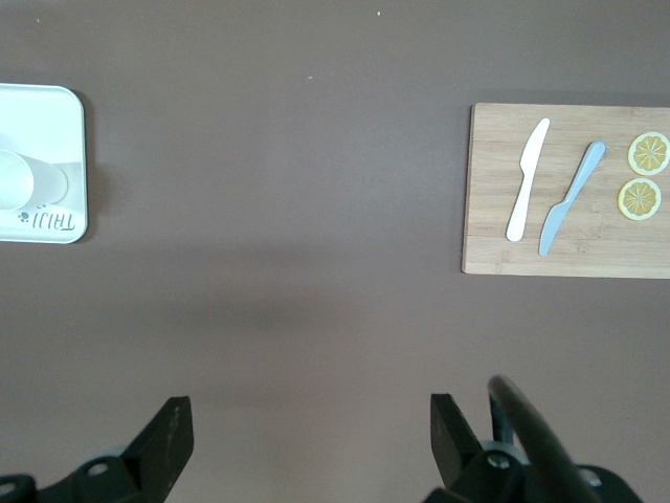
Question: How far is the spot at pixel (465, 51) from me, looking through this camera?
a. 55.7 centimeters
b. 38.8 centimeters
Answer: a

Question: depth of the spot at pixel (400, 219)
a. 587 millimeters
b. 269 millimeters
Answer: a

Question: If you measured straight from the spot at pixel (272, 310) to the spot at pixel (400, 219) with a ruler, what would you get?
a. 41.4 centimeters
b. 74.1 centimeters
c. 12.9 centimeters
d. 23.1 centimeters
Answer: d

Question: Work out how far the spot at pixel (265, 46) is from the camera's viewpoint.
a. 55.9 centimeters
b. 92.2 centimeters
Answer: a

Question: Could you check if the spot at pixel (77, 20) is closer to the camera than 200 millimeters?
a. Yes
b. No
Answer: b

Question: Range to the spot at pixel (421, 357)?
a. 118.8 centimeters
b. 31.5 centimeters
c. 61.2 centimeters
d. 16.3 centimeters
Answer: c

